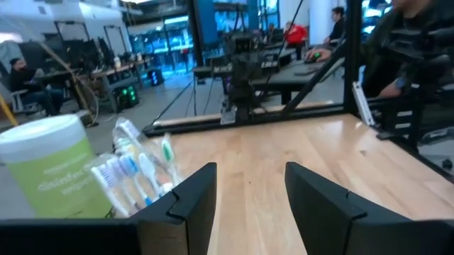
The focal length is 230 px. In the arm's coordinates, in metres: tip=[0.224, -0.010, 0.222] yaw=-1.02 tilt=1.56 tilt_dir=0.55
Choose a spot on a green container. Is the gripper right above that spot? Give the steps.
Green container: pixel (49, 176)
Spot straight below the gripper: below the image
Offset right in the image ≈ -0.280 m
Offset up in the image ≈ 0.184 m
Image right, in the arm's axes = (cos(yaw), sin(yaw)) = (cos(-1.02), sin(-1.02)) = (0.523, -0.852)
Image up, in the arm's axes = (-sin(yaw), cos(yaw)) = (0.852, 0.523)
Move = offset right * image right + offset up * image up = -0.280 * (0.523, -0.852) + 0.184 * (0.852, 0.523) = (0.010, 0.335) m
Goal = tip + move = (0.224, -0.010) + (0.010, 0.335) = (0.234, 0.325) m
Distance to move = sqrt(0.010^2 + 0.335^2) = 0.335 m
Lined up (within 0.02 m)? 0.335 >= 0.02, so no
